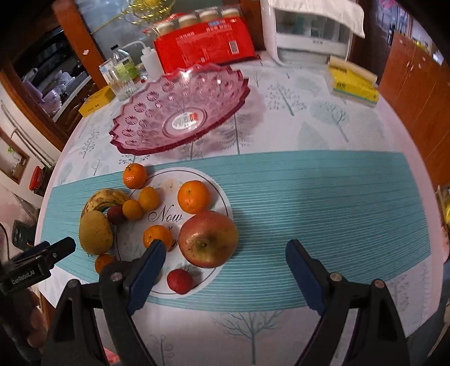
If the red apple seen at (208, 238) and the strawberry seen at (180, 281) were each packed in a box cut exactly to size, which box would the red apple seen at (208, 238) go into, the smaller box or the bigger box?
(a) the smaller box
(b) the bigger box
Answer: (b) the bigger box
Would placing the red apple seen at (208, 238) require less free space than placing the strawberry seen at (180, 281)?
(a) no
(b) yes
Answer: (a) no
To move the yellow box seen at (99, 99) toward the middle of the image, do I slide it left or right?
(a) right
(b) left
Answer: (a) right
